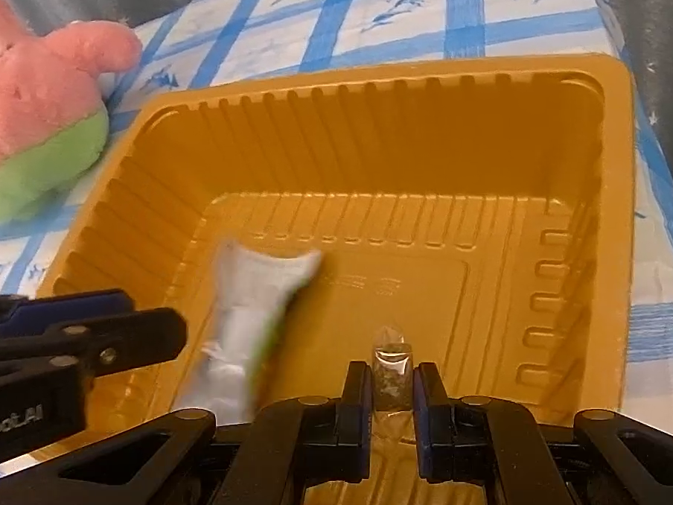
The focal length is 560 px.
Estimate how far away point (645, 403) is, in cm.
19.6
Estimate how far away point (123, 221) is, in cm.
29.1
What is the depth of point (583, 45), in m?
0.323
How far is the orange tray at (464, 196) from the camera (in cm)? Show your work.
Real size ≈ 14.2 cm
Edge pixels: (329, 72), (344, 374)
Size in pixels = √((344 - 329)² + (374 - 72)²) = 302 px
Distance from the camera = focal length · real size / size in pixels = 560 · 14.2 / 302 = 26.3 cm
